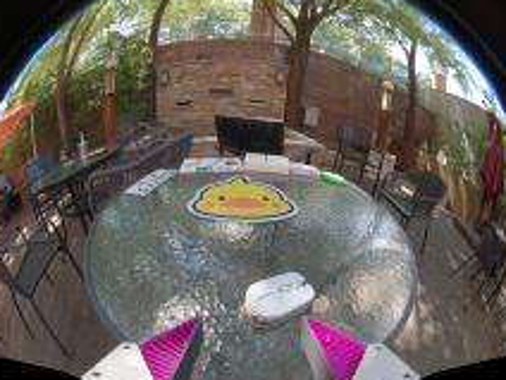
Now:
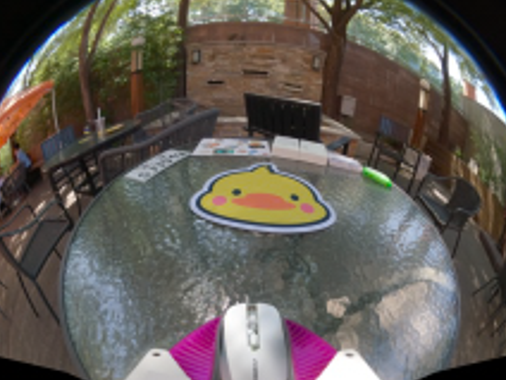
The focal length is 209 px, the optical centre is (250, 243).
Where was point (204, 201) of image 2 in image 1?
[198, 205]
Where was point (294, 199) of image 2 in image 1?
[266, 200]
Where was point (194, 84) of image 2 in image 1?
[163, 106]
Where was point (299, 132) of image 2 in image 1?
[265, 148]
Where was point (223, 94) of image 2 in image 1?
[191, 115]
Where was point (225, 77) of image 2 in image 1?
[192, 98]
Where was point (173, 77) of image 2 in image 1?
[143, 100]
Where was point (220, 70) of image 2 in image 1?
[188, 91]
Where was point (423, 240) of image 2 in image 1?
[375, 220]
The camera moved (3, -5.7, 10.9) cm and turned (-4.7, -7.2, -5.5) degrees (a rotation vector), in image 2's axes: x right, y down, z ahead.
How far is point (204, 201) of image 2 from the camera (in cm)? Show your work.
Match in image 1: (198, 205)
Lens distortion: small
Without the rotation = (198, 205) rotated by (4.7, 7.2, 5.5) degrees = (229, 184)
Parallax in x = 229 - 204 = 25 px
Pixels from centre = 229 - 250 = -21 px
Depth = (focal length · move right - pixels from centre · move ahead) / parallax = (209 · 3 - (-21) · 10.9) / 25 = (627 - (-228.9)) / 25 = 855.9 / 25 = 34.2 cm
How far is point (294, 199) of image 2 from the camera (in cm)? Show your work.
Match in image 1: (266, 200)
Lens distortion: small
Without the rotation = (266, 200) rotated by (4.7, 7.2, 5.5) degrees = (298, 184)
Parallax in y = 184 - 199 = -15 px
Pixels from centre = 184 - 243 = -59 px
Depth = (focal length · move down - pixels from centre · move ahead) / parallax = (209 · (-5.7) - (-59) · 10.9) / (-15) = (-1191.3 - (-643.1)) / (-15) = -548.2 / (-15) = 36.5 cm
